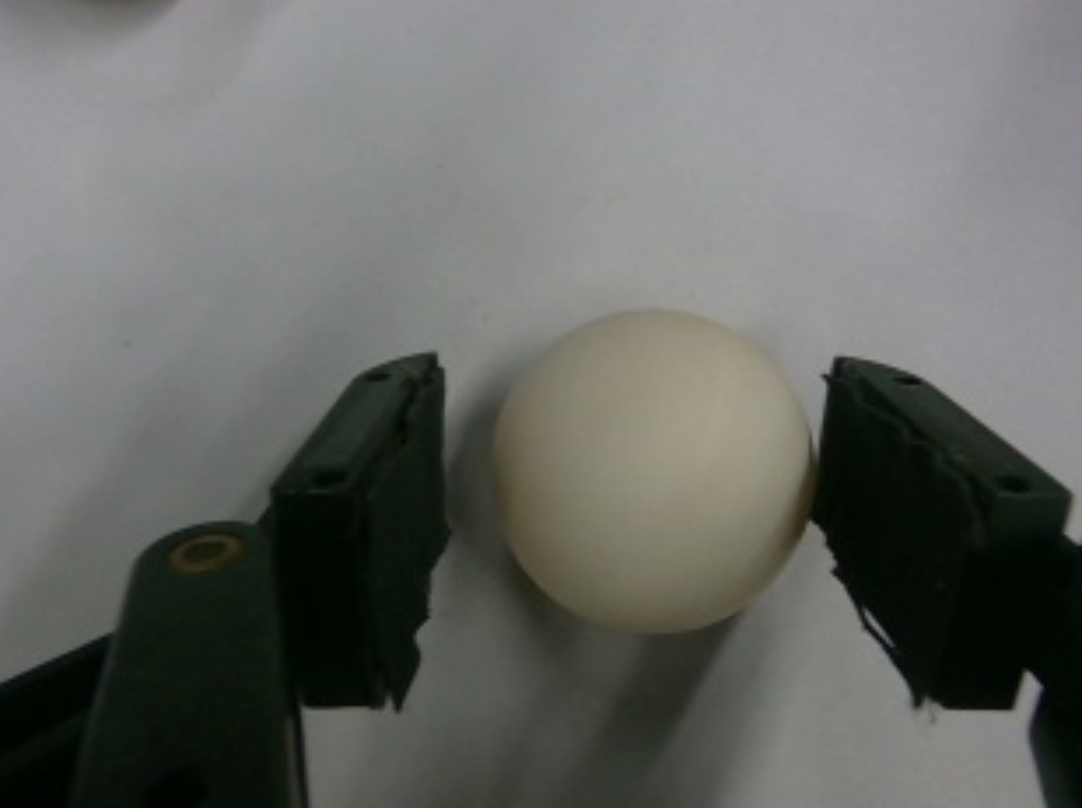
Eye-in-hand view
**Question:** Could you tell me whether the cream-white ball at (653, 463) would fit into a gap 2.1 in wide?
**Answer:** Yes.

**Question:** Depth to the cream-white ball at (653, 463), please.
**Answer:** Its depth is about 8 cm.

